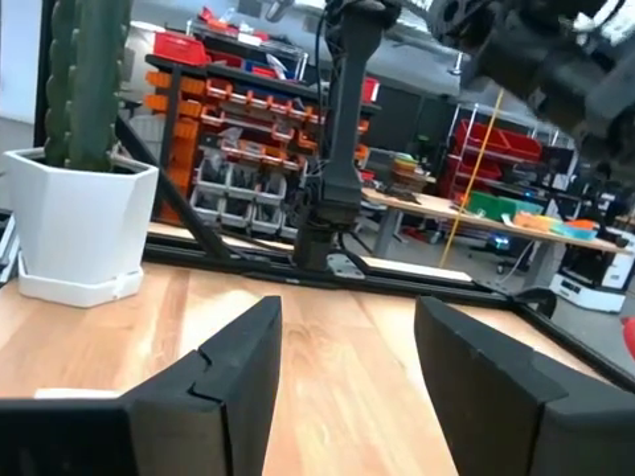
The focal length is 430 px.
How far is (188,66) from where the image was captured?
2.242 m

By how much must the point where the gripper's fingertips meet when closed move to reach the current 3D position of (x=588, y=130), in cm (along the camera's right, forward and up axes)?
(17.8, 18.8, 9.3)

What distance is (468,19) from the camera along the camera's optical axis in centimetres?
36.8

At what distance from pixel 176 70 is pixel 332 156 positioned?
2011 mm

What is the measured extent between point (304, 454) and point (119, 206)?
0.280 metres

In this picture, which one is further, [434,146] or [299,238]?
[434,146]

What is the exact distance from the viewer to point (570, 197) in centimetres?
409.9

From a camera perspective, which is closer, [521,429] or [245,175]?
[521,429]

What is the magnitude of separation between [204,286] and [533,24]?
0.439 metres

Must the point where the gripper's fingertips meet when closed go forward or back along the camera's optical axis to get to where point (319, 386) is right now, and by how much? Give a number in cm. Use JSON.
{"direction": "forward", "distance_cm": 28.5}

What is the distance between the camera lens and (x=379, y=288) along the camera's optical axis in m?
0.667

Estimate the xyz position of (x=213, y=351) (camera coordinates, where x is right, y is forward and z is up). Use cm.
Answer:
(-1.8, 7.2, -1.9)

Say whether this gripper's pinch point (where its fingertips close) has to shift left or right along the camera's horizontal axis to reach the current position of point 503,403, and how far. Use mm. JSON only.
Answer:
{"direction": "right", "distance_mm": 21}

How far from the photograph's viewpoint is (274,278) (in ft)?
2.006

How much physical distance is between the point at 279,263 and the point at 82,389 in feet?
1.169

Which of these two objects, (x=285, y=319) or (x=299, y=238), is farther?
(x=299, y=238)

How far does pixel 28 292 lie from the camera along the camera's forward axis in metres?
0.415

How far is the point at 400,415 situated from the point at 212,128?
2125mm

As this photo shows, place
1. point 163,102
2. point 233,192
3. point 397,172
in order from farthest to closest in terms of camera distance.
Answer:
1. point 397,172
2. point 163,102
3. point 233,192

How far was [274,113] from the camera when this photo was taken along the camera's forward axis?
2160mm

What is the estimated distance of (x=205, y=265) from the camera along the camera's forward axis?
589 mm

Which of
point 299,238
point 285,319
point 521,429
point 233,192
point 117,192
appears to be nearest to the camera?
point 521,429

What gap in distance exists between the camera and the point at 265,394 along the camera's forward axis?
3.29 inches

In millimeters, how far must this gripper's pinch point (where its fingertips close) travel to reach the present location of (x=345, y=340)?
397

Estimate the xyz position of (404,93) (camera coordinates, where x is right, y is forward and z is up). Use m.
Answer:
(0.979, 4.884, 1.646)

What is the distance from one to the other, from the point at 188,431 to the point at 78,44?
0.423m

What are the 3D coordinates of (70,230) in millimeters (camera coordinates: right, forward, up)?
(-234, 396, 7)
